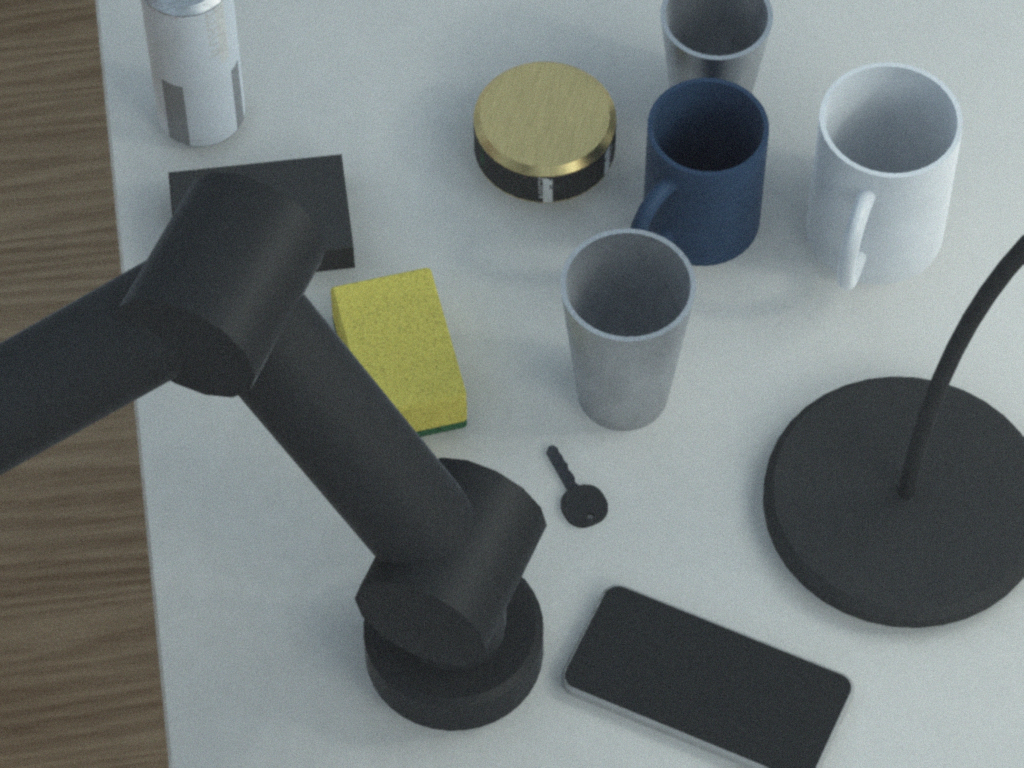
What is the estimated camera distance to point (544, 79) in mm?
2096

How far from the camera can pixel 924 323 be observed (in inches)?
80.49

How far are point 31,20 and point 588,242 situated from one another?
55.76 inches

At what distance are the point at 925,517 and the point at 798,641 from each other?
0.332ft

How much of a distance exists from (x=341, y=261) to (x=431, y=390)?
0.122 metres

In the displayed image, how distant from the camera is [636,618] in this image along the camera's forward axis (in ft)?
6.336

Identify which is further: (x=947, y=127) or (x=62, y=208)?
(x=62, y=208)

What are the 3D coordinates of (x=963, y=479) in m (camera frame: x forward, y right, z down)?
(1.967, 0.253, 0.054)

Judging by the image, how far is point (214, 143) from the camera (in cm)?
210.7

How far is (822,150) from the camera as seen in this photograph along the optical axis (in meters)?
1.993

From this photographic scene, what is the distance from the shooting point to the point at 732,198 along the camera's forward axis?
201.3cm

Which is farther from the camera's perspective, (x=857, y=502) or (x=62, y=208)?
(x=62, y=208)

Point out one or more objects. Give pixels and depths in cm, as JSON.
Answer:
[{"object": "cup", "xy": [626, 303], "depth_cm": 199.1}, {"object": "key", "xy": [578, 495], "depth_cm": 197.9}]

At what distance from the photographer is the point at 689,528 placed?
197.1 centimetres

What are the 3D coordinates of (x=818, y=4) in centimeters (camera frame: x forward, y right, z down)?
(217.0, 19.0, -23.5)

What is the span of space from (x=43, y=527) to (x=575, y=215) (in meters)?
0.997

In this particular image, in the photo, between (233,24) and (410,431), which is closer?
(410,431)

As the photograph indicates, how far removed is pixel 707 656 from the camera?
75.53 inches
